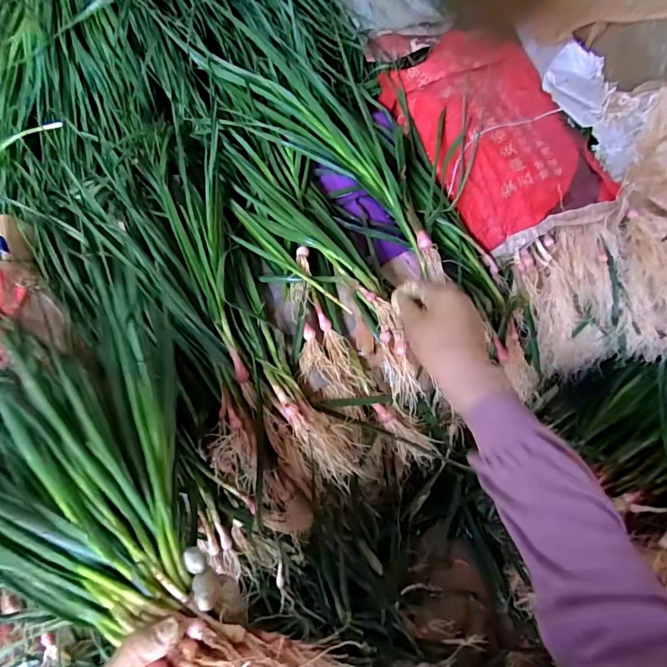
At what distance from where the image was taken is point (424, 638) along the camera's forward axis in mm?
578

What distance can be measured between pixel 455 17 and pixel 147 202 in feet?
2.10

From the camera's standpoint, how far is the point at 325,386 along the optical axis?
0.52 meters

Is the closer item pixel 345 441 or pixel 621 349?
pixel 345 441

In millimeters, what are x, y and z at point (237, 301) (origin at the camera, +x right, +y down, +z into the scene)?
(-117, -39, 540)

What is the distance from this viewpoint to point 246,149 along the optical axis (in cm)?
65.2

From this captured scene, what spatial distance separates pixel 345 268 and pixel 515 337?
0.783 feet

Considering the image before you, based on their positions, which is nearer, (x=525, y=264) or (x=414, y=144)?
(x=525, y=264)

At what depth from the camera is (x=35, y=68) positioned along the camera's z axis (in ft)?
2.40

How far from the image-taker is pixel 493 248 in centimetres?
59.9

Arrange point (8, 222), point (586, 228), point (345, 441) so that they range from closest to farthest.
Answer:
point (345, 441) < point (586, 228) < point (8, 222)

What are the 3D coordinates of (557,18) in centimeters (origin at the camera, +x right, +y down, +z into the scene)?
(32.1, -45.2, 63.3)

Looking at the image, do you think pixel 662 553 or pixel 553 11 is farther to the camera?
pixel 553 11

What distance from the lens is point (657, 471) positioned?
555mm

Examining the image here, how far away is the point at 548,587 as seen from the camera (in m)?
0.31

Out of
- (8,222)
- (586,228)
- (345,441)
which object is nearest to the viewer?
(345,441)

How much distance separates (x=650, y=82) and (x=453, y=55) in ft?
0.86

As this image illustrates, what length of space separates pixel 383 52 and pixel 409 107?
7.17 inches

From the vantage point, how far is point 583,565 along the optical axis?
305 millimetres

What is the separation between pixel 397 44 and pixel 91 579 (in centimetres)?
85.1

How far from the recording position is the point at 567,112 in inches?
24.45

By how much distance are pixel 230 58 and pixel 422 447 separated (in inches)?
26.35

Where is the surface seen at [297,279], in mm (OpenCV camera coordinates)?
(-45, -67, 548)
